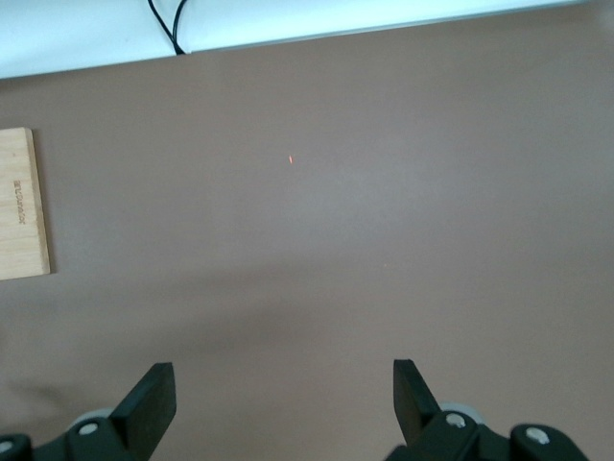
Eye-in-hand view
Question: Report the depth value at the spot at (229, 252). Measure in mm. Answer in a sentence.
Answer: The distance between the camera and the spot at (229, 252) comes out to 610 millimeters.

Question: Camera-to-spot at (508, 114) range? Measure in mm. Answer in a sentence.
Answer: Along the camera's viewing axis, the spot at (508, 114) is 605 millimeters out.

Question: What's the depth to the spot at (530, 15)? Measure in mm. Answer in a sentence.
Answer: The distance from the camera to the spot at (530, 15) is 602 millimeters.

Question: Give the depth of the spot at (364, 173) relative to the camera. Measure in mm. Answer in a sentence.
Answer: The spot at (364, 173) lies at roughly 607 millimeters from the camera.

